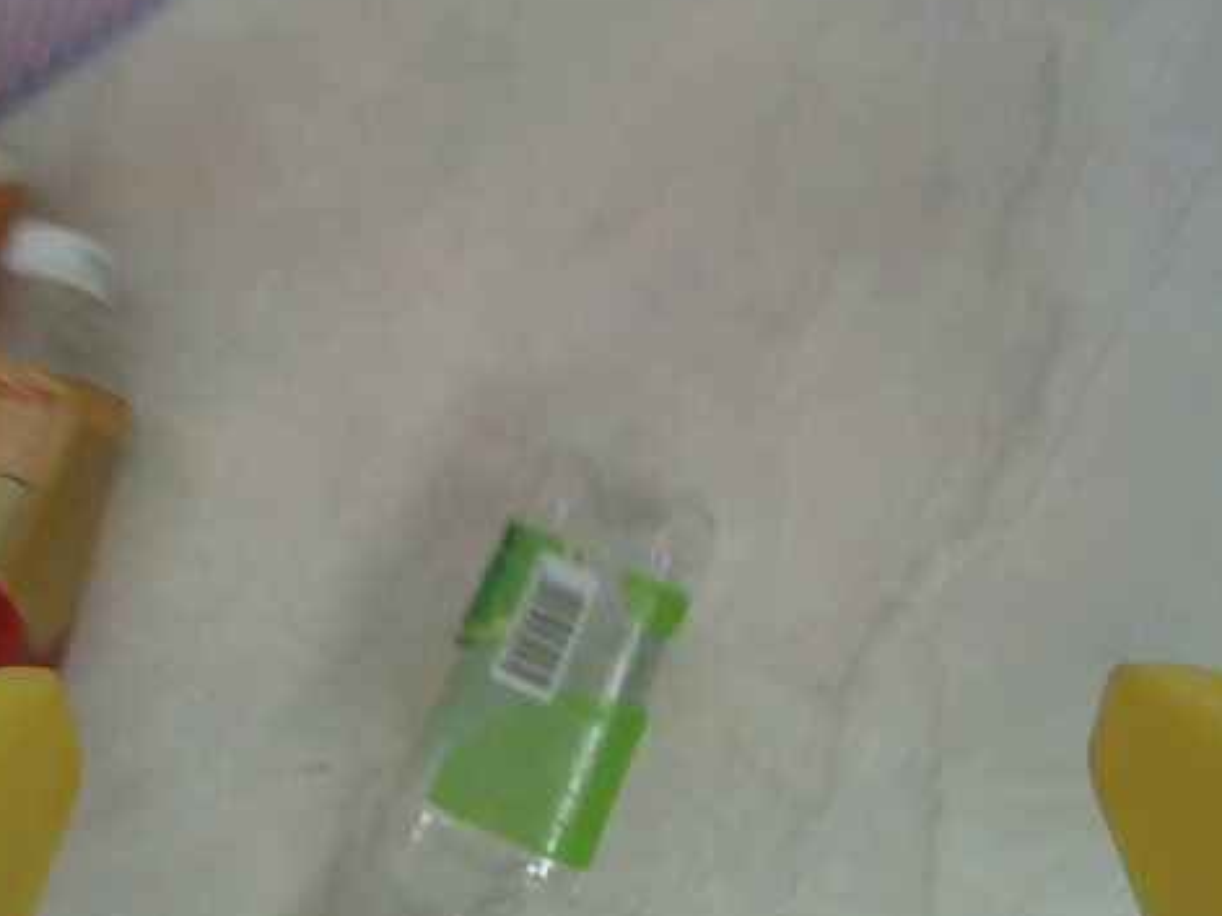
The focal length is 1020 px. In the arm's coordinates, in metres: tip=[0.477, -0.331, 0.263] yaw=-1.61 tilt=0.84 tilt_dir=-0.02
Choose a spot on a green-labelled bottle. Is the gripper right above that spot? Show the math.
Green-labelled bottle: at (551, 683)
Going straight down, the gripper lands at: (589, 735)
Offset right in the picture ~ -0.009 m
Offset up in the picture ~ 0.012 m
Picture right, in the arm's axes = (cos(yaw), sin(yaw)) = (cos(-1.61), sin(-1.61)) = (-0.039, -0.999)
Picture up, in the arm's axes = (-sin(yaw), cos(yaw)) = (0.999, -0.039)
Move = offset right * picture right + offset up * picture up = -0.009 * (-0.039, -0.999) + 0.012 * (0.999, -0.039) = (0.012, 0.009) m
New position = tip + move = (0.477, -0.331) + (0.012, 0.009) = (0.489, -0.322) m
Length of the move = sqrt(0.012**2 + 0.009**2) = 0.015 m
Lined up (within 0.02 m)? 0.015 < 0.02, so yes
